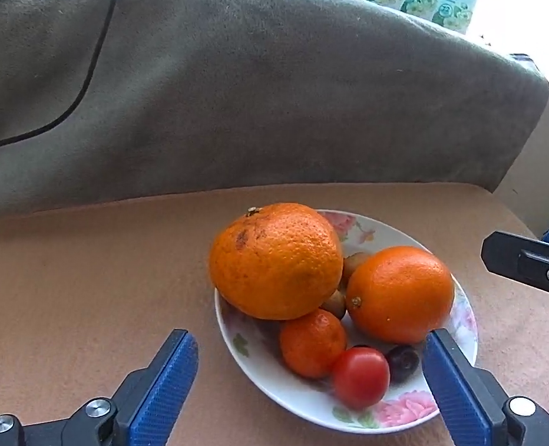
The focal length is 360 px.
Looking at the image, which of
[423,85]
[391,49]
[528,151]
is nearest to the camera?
[391,49]

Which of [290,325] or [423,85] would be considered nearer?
[290,325]

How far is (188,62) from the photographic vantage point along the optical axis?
218 mm

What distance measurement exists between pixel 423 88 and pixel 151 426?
33.5cm

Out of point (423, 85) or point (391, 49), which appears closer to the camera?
point (391, 49)

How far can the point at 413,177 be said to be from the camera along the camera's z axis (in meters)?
0.389

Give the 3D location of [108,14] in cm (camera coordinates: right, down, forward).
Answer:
(-10.9, -13.3, 18.6)

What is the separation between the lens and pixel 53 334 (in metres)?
0.191

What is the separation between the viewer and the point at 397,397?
183mm

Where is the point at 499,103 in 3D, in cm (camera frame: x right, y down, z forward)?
(25.5, -14.1, 34.2)

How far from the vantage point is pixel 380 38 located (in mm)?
257

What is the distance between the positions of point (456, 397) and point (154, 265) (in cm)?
21.9

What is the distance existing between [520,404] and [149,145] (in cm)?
25.5

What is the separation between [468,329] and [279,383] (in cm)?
13.7

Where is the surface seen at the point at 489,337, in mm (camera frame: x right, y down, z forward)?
(173, 92, 246)

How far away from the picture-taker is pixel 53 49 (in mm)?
187

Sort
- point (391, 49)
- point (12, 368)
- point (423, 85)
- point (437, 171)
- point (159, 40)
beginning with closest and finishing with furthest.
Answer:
point (12, 368) → point (159, 40) → point (391, 49) → point (423, 85) → point (437, 171)

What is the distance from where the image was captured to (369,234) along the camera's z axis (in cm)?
28.6

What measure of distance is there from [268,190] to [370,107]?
11.8cm

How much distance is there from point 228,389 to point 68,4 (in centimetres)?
26.1

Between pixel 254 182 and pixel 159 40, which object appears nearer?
pixel 159 40

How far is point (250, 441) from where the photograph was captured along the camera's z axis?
0.169 m

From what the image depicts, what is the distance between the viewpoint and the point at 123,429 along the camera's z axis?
2.66 inches
